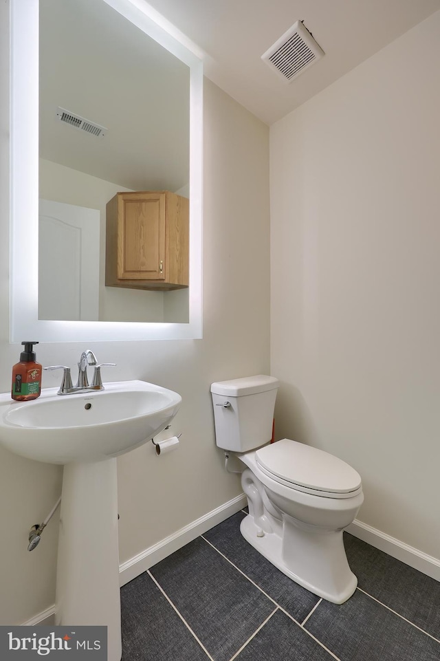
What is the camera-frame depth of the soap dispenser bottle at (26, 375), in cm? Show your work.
Opposite edges: (28, 341), (26, 401)
Real size across the view ≈ 18.5 cm
Size in pixels = √((28 − 26)² + (401 − 341)²) = 60 px
Focal length ≈ 290 px
Distance = focal length × real size ÷ size in pixels = 290 × 18.5 ÷ 60 = 89.4 cm
